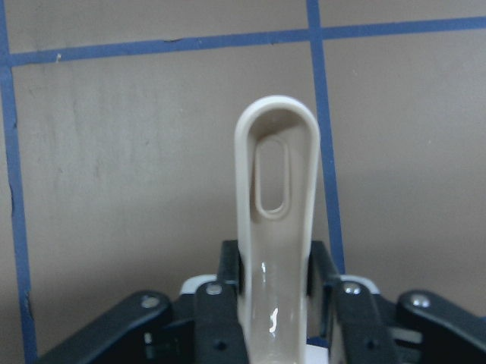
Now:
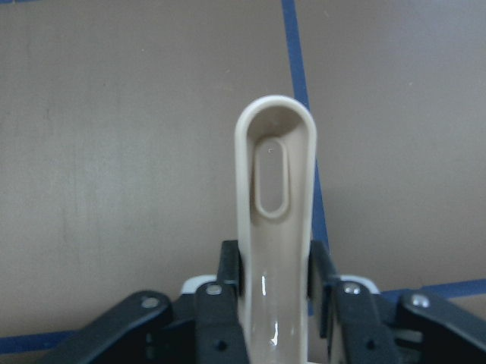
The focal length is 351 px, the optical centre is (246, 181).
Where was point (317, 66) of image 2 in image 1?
[347, 118]
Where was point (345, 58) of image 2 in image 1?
[376, 109]
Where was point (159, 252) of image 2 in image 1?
hidden
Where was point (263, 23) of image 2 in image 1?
[295, 72]
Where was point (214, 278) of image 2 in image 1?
on the gripper
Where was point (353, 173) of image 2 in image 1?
[378, 227]
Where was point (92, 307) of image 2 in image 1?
hidden
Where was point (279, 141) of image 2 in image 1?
moved
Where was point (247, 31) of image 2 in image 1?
[279, 80]
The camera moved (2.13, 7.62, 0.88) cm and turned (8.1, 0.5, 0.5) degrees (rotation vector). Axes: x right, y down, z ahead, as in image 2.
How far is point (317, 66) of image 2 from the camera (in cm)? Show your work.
Match in image 1: (347, 118)
Lens distortion: small
Without the rotation = (347, 118) rotated by (-8.1, -0.5, -0.5) degrees = (342, 168)
Shift in y = 168 − 66 = 102 px
Pixels from centre = 168 − 181 = -13 px
Depth = (focal length × move down − pixels from centre × move ahead) ÷ shift = (351 × 7.62 − (-13) × 0.88) ÷ 102 = (2674.62 − (-11.44)) ÷ 102 = 2686.06 ÷ 102 = 26.3 cm
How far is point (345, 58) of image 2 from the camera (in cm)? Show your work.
Match in image 1: (376, 109)
Lens distortion: small
Without the rotation = (376, 109) rotated by (-8.1, -0.5, -0.5) degrees = (370, 159)
Shift in y = 159 − 58 = 101 px
Pixels from centre = 159 − 181 = -22 px
Depth = (focal length × move down − pixels from centre × move ahead) ÷ shift = (351 × 7.62 − (-22) × 0.88) ÷ 101 = (2674.62 − (-19.36)) ÷ 101 = 2693.98 ÷ 101 = 26.7 cm
